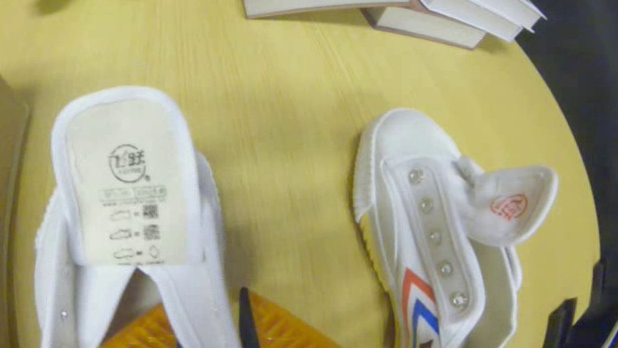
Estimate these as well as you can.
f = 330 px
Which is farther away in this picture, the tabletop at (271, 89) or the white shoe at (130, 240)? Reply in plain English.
Depth comparison of the tabletop at (271, 89) and the white shoe at (130, 240): the farther is the tabletop.
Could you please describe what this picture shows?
Two white canvas shoes without laces rest on a light wooden tabletop, with orange gripper fingers at the bottom edge and what look like books or boxes at the top.
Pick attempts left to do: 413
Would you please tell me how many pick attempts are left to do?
413 pick attempts
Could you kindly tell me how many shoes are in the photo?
There are two shoes.
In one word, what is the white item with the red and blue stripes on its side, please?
Shoe
